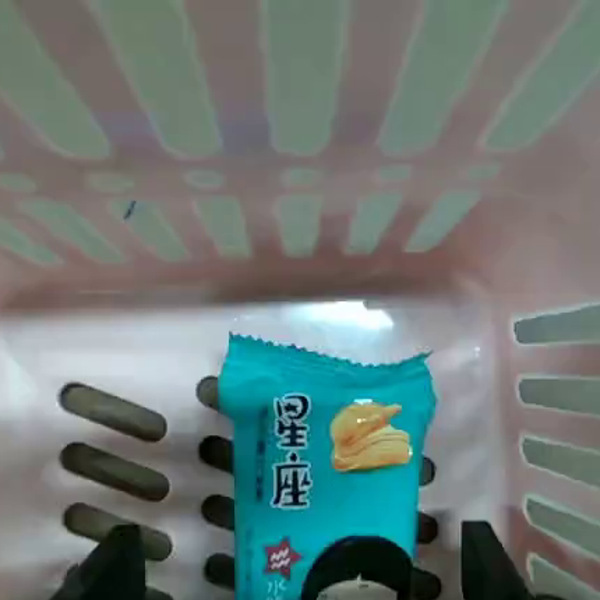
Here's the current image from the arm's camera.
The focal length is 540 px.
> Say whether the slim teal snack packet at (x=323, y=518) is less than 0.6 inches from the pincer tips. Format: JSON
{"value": false}
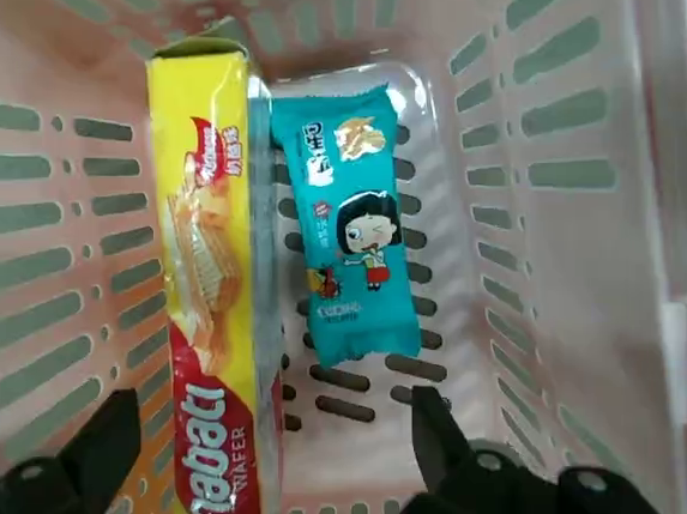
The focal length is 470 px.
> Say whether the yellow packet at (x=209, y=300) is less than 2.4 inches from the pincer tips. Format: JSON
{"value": true}
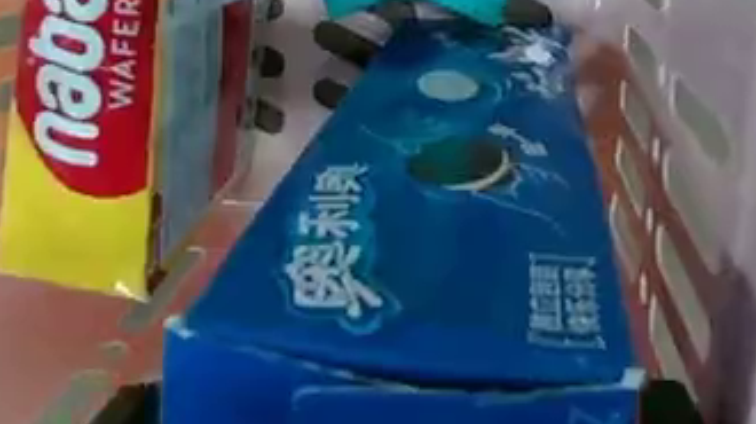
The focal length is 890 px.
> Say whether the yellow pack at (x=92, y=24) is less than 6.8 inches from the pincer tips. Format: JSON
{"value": true}
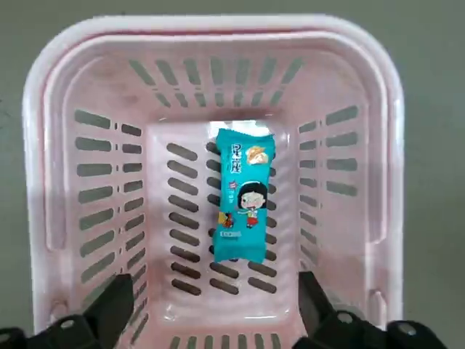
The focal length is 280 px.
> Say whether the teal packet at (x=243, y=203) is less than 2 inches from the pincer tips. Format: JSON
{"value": false}
